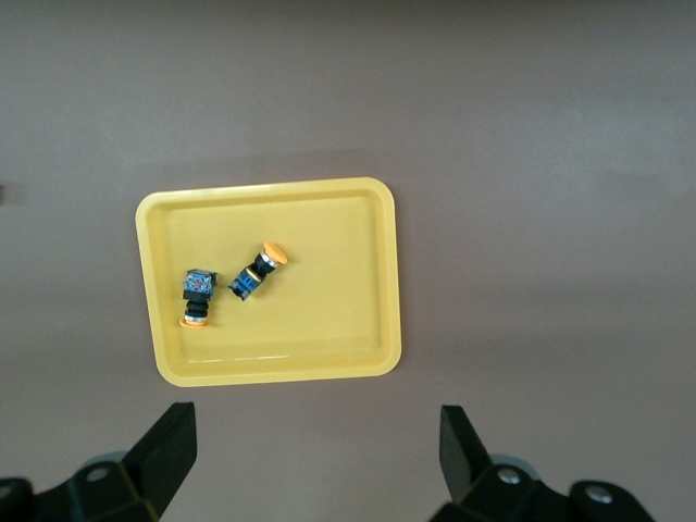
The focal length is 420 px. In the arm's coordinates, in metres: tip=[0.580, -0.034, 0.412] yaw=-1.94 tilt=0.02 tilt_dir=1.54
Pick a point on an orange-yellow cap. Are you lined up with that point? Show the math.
Orange-yellow cap: pixel (272, 249)
Where the gripper would land: (345, 269)
Offset right in the image ≈ -0.095 m
Offset up in the image ≈ 0.031 m
Image right, in the arm's axes = (cos(yaw), sin(yaw)) = (cos(-1.94), sin(-1.94)) = (-0.361, -0.933)
Image up, in the arm's axes = (-sin(yaw), cos(yaw)) = (0.933, -0.361)
Move = offset right * image right + offset up * image up = -0.095 * (-0.361, -0.933) + 0.031 * (0.933, -0.361) = (0.063, 0.077) m
New position = tip + move = (0.580, -0.034) + (0.063, 0.077) = (0.643, 0.043) m
Length of the move = sqrt(0.063^2 + 0.077^2) = 0.099 m
Lined up (within 0.02 m)? 0.099 >= 0.02, so no
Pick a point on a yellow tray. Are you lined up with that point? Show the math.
Yellow tray: pixel (320, 320)
Where the gripper would land: (345, 269)
Offset right in the image ≈ -0.037 m
Offset up in the image ≈ -0.071 m
Image right, in the arm's axes = (cos(yaw), sin(yaw)) = (cos(-1.94), sin(-1.94)) = (-0.361, -0.933)
Image up, in the arm's axes = (-sin(yaw), cos(yaw)) = (0.933, -0.361)
Move = offset right * image right + offset up * image up = -0.037 * (-0.361, -0.933) + (-0.071) * (0.933, -0.361) = (-0.053, 0.060) m
New position = tip + move = (0.580, -0.034) + (-0.053, 0.060) = (0.527, 0.026) m
Length of the move = sqrt((-0.053)^2 + 0.060^2) = 0.080 m
Lined up (within 0.02 m)? 0.080 >= 0.02, so no
